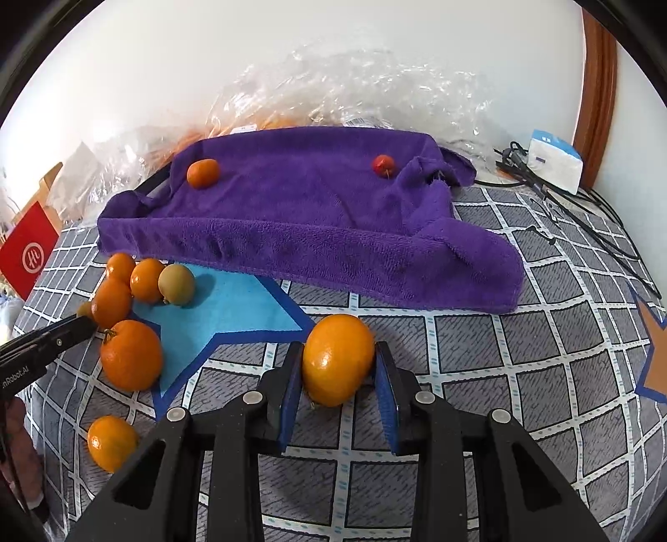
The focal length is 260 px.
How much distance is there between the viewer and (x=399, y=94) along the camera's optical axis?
0.28 m

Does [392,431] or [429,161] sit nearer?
[392,431]

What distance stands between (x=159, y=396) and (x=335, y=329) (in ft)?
0.36

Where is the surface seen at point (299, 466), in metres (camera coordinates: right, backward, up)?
(-0.017, -0.089, -0.078)

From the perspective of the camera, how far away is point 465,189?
0.22 metres

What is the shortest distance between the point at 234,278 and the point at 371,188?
141mm

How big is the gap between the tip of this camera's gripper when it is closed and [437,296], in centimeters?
6.1

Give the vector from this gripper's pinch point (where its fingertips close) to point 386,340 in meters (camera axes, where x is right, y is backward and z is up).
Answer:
(0.024, -0.001, 0.007)

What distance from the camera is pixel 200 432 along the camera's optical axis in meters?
0.06

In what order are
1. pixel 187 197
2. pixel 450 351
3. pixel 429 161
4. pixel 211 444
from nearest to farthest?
pixel 211 444
pixel 450 351
pixel 429 161
pixel 187 197

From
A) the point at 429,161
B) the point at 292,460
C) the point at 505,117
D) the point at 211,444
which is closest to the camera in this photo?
the point at 211,444

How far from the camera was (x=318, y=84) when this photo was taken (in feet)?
1.01

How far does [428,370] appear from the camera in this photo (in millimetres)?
116

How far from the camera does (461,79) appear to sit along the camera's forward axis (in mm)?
227

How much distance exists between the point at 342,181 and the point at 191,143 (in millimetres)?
311

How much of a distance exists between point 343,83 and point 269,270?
0.34 metres

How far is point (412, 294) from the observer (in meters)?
0.14

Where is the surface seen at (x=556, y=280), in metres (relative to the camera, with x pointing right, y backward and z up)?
(0.158, -0.136, 0.002)

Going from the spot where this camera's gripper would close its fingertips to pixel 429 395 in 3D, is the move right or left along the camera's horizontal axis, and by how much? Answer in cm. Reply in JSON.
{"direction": "right", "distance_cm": 3.0}

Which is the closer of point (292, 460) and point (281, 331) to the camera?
point (292, 460)

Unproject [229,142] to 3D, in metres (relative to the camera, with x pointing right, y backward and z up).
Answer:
(-0.151, -0.295, 0.197)

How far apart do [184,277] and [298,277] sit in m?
0.08

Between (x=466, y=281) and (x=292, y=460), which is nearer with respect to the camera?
(x=292, y=460)

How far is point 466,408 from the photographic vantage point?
0.327 feet

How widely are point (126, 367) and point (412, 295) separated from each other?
0.16 metres

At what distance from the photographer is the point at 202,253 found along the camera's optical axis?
6.36 inches

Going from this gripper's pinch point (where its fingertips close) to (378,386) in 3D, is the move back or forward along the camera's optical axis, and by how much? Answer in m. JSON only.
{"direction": "back", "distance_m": 0.029}
